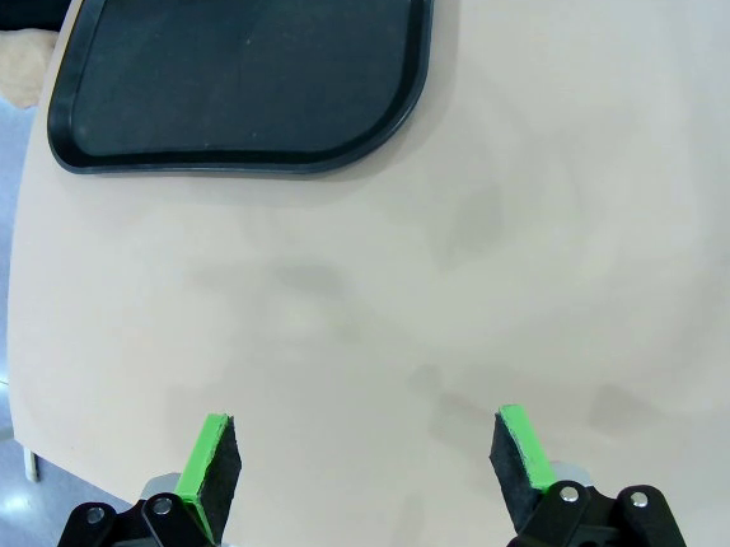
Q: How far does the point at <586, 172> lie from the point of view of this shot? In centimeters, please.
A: about 20.0 centimeters
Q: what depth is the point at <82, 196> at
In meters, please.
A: about 0.270 meters
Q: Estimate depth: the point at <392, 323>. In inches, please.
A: about 8.6 inches
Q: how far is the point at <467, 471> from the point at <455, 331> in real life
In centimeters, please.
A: about 7.0 centimeters
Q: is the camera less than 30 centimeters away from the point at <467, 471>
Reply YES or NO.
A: YES
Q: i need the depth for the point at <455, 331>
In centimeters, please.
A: about 21.2 centimeters
